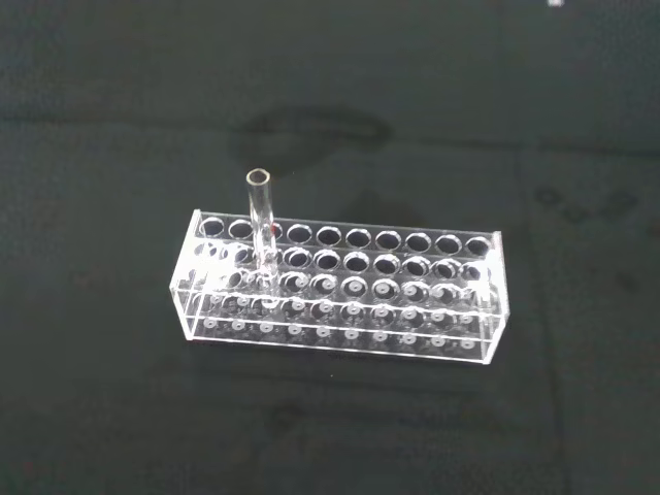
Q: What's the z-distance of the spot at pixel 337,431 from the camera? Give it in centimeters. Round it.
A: Roughly 47 cm.
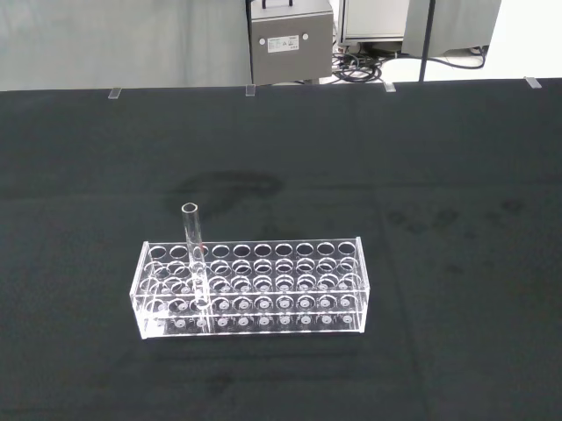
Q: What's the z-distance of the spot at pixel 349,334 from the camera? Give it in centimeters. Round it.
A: Roughly 60 cm.
